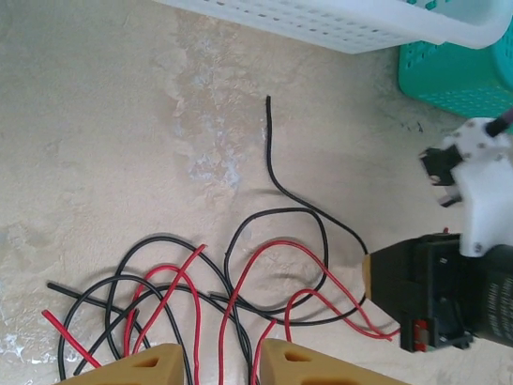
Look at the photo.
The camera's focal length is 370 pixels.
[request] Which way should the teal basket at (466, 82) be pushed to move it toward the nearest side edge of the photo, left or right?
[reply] right
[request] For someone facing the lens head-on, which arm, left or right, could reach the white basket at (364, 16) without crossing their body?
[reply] left
